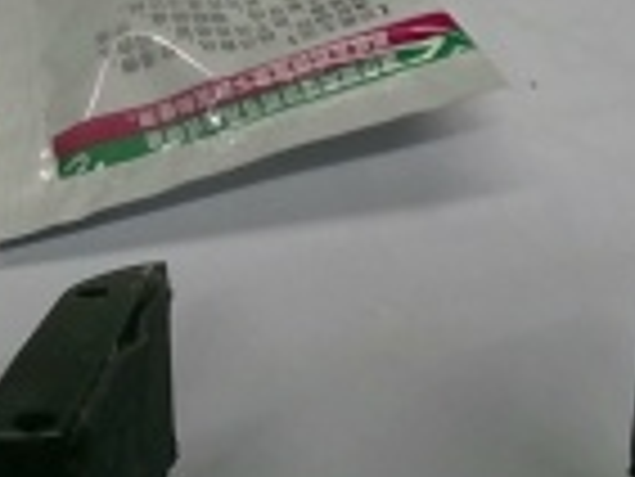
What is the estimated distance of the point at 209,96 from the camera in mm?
140

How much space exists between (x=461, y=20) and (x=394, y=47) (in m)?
0.022

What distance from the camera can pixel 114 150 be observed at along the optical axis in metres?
0.139

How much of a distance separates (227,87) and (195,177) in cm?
1.4

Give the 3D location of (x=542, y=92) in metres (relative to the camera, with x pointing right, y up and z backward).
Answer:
(0.034, 0.022, -0.149)

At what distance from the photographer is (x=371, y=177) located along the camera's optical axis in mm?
140

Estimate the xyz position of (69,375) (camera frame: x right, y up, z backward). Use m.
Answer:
(-0.019, -0.011, -0.076)

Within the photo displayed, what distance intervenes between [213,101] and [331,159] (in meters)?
0.019

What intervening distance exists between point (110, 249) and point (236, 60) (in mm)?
34

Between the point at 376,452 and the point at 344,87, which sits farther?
the point at 344,87

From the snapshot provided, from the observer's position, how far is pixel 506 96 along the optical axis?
0.148m

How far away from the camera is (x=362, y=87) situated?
13.7cm

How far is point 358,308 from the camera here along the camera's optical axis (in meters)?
0.128

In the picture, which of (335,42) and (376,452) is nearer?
(376,452)

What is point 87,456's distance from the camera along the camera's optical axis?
6.9 centimetres

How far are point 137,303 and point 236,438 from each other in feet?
0.111

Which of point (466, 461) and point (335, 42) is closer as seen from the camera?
point (466, 461)

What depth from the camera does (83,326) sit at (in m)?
0.085

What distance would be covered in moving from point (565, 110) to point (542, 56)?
1.1 centimetres

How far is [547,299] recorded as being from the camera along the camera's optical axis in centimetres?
12.9

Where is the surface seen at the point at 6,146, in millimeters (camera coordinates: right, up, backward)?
(-45, 13, -141)
